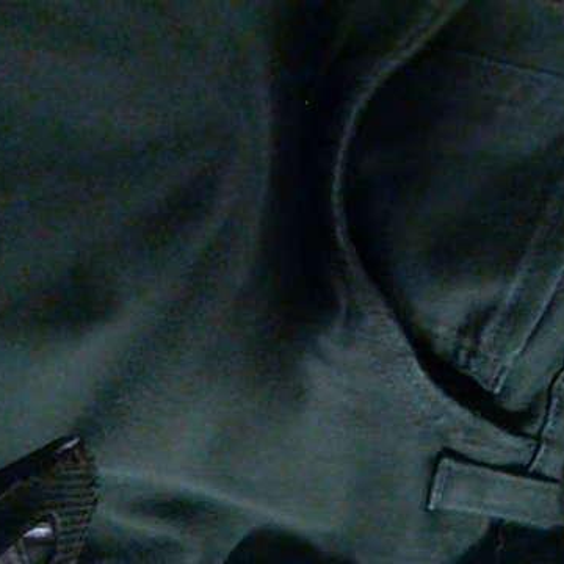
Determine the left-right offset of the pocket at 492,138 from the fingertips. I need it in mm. Estimate: 41 mm right.
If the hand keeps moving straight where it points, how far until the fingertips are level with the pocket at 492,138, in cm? About 5.7 cm, forward only.
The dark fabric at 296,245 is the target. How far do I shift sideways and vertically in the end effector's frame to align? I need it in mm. You'd move 9 mm left and 20 mm up.
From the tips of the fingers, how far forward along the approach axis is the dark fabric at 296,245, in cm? The dark fabric at 296,245 is 6.4 cm ahead.
